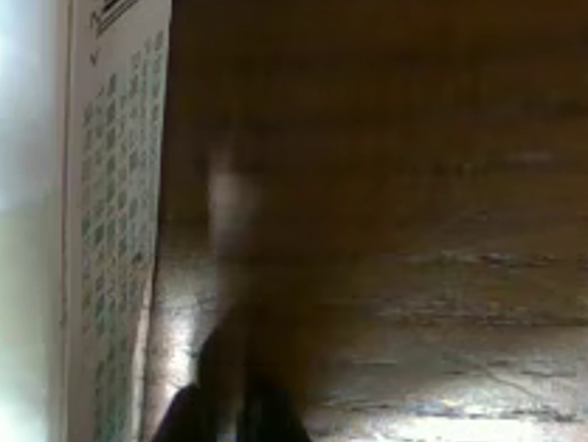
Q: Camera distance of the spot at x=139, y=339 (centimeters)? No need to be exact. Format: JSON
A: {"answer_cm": 9}
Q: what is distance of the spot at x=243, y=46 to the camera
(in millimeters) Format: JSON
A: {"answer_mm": 78}
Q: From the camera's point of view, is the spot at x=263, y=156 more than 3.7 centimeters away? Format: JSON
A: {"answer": true}
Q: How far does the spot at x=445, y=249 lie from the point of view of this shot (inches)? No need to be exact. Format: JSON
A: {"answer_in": 3}
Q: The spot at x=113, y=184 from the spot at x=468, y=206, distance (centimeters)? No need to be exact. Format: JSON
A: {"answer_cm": 3}
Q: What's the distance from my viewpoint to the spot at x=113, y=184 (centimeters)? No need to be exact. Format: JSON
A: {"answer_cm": 7}
